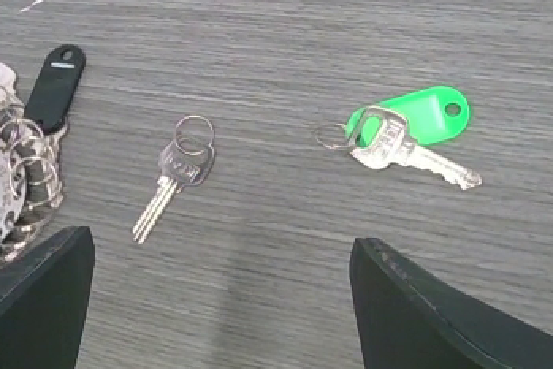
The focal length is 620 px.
- Should the gripper move right or left so that it ends up closer to the silver key at column 390, row 148?
- right
- Left or right: which way does the black tag at column 48, row 105 travel to reach the silver key at column 390, row 148 in this shot?
- right
